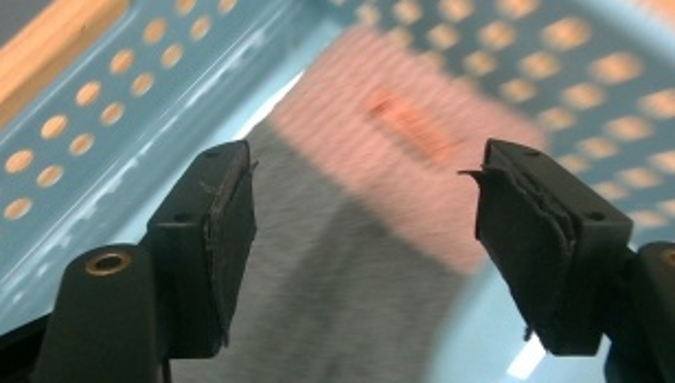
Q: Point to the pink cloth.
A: (408, 125)
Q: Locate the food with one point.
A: not visible
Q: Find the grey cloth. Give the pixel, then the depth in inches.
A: (332, 285), 6.2 inches
